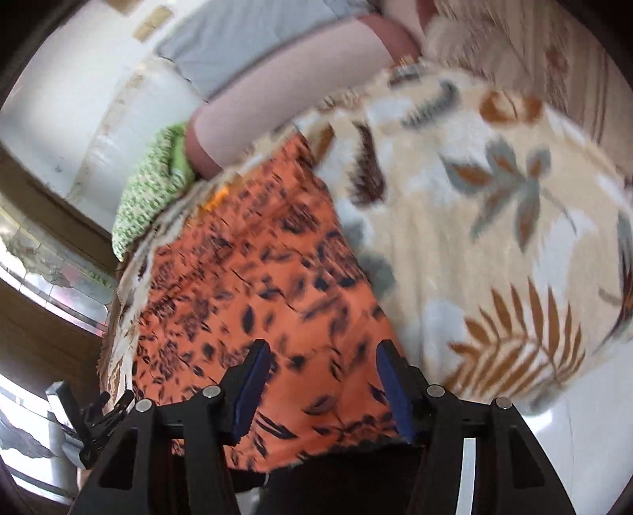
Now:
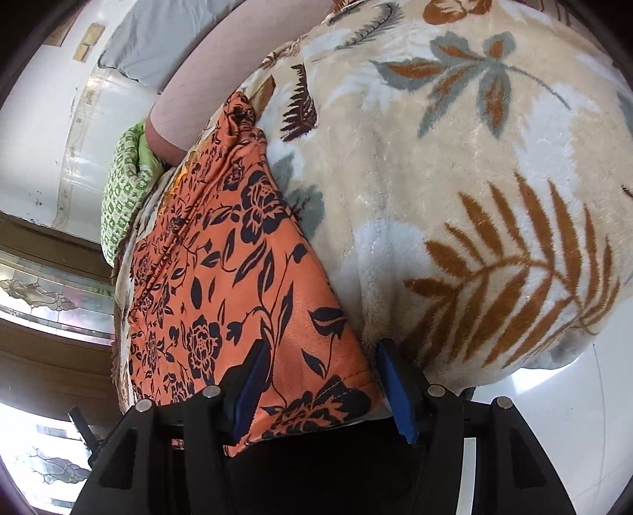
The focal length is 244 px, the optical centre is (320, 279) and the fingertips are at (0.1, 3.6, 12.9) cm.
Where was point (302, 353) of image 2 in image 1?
[369, 387]
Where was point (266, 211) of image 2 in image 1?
[345, 270]
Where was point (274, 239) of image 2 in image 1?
[351, 296]
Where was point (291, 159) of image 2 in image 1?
[361, 226]
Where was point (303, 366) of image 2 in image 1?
[367, 396]
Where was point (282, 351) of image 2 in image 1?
[349, 385]
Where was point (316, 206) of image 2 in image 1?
[385, 276]
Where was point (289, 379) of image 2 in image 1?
[351, 406]
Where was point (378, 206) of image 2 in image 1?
[440, 290]
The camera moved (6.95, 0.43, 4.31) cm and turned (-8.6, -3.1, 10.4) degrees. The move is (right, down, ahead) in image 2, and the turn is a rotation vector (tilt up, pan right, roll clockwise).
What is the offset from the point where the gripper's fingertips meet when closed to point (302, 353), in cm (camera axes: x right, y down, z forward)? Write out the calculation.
Same point in image 1: (369, 387)
Lens distortion: too large to triangulate
Estimated depth ≈ 13.2 cm
Right of the camera ≈ -1.0 cm
Down from the camera ≈ 4.2 cm
Offset = (right, down, depth) − fingertips = (-1.0, 4.2, 13.2) − (0.1, 3.6, 12.9) = (-1.1, 0.6, 0.3) cm
If I closed now, would that point be between the fingertips? yes
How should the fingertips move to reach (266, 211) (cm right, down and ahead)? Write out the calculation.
Same point in image 1: (345, 270)
Lens distortion: small
Without the rotation = (345, 270) rotated by (8.6, 3.1, -10.4) degrees = (353, 227)
Shift in x = 353 − 266 = 87 px
Pixels from centre = 353 − 320 = 33 px
Depth = (focal length × move right − pixels from centre × move ahead) ÷ shift = (244 × 6.95 − 33 × 4.31) ÷ 87 = (1695.8 − 142.23) ÷ 87 = 1553.57 ÷ 87 = 17.9 cm
Right of the camera ≈ -4.2 cm
Down from the camera ≈ -5.2 cm
Offset = (right, down, depth) − fingertips = (-4.2, -5.2, 17.9) − (0.1, 3.6, 12.9) = (-4.3, -8.8, 5.0) cm
If I closed now, would that point be between the fingertips? no
